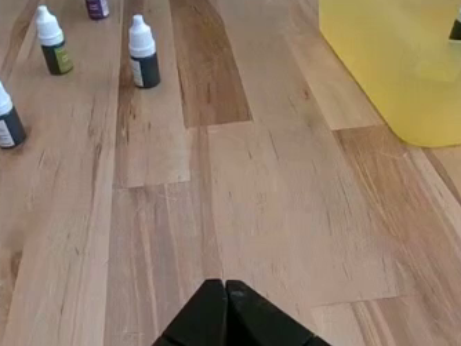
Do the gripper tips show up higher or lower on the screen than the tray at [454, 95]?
The gripper tips are lower in the image.
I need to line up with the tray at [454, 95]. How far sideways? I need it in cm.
Maybe 12.7 cm right.
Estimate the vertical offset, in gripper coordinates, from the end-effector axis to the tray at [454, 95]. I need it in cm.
It's 3.6 cm up in the gripper's frame.
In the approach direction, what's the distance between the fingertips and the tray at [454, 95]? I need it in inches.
5.3 in forward.
